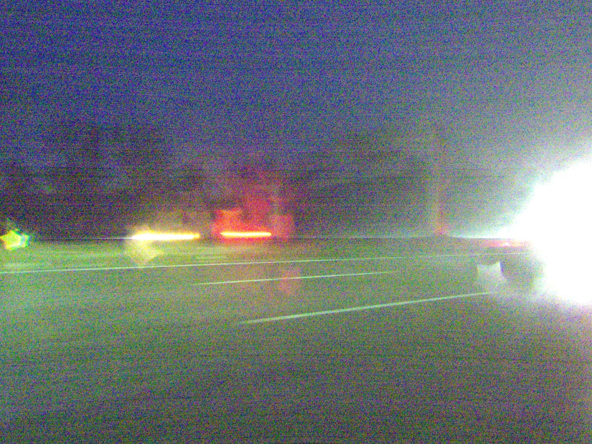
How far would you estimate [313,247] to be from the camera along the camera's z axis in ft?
52.7

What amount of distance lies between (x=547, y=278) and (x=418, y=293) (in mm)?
5049

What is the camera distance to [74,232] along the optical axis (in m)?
12.0

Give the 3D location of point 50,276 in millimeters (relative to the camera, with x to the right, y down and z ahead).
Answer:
(-5929, 1270, 9066)

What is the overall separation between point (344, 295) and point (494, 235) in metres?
19.2

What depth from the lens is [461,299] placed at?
7.36 m

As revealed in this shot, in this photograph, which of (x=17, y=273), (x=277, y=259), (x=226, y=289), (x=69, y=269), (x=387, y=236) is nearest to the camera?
(x=226, y=289)

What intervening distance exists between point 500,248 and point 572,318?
61.0 feet

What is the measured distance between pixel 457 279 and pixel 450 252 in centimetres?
1030

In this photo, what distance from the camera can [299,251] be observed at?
1566 centimetres

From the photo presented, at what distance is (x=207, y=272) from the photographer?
10426 mm

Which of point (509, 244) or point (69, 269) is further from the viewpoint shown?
point (509, 244)

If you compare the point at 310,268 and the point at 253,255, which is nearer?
the point at 310,268

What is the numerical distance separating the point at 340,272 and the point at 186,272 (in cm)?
440

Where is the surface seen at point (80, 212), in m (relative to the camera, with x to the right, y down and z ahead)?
(-28.97, -1.25, 50.23)

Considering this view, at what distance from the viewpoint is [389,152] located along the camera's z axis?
27.2 m

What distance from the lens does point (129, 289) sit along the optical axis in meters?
7.85

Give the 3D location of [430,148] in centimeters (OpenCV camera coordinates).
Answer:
(837, -437, 2225)

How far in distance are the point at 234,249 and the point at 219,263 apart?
74.1 inches

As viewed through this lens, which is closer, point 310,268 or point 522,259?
point 310,268

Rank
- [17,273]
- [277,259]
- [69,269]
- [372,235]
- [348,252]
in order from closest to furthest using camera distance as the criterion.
[17,273], [69,269], [277,259], [348,252], [372,235]

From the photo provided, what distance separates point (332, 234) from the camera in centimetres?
2016

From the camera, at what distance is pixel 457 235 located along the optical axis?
2082 cm
